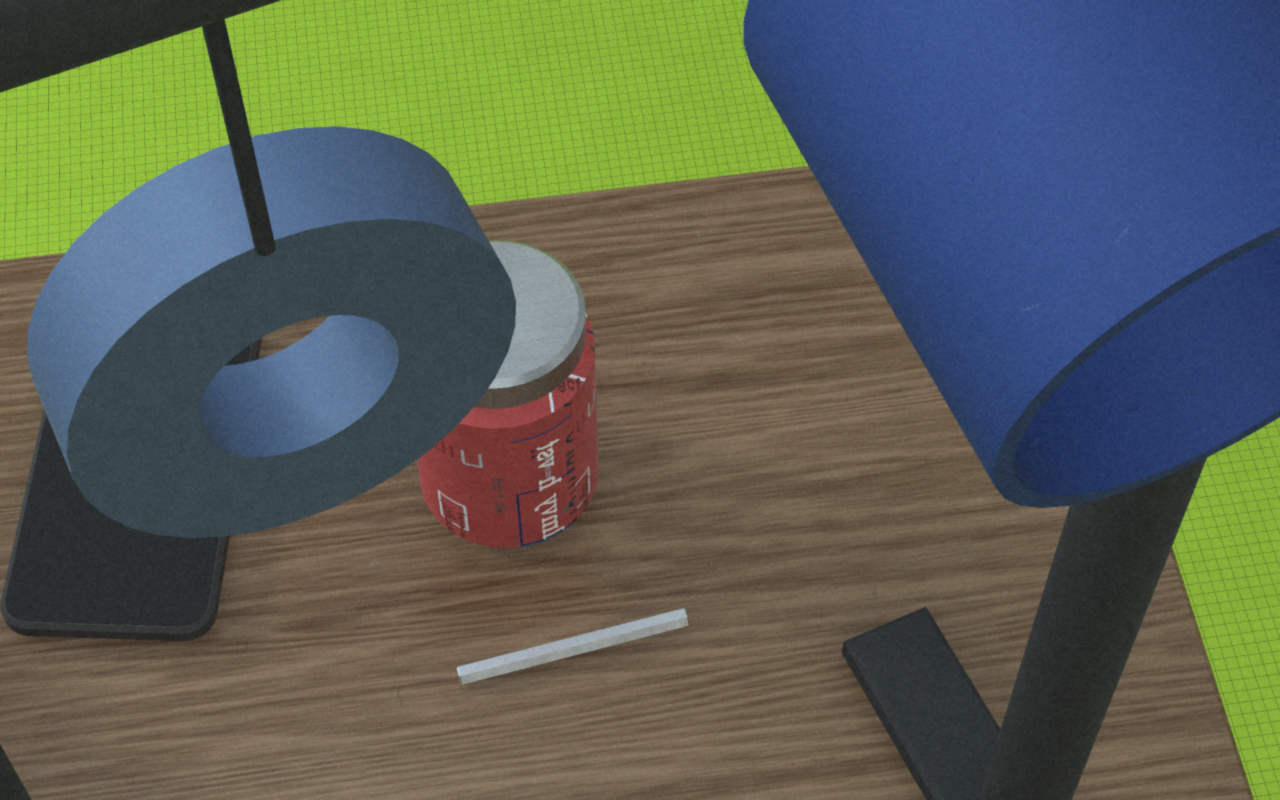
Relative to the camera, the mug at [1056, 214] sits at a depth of 27.4 cm.
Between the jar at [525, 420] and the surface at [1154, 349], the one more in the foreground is the surface at [1154, 349].
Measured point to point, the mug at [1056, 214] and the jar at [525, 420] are 41.0 cm apart.
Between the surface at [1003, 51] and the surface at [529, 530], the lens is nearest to the surface at [1003, 51].
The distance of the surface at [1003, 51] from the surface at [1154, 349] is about 6.9 cm.
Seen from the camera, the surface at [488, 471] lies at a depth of 69.5 cm.
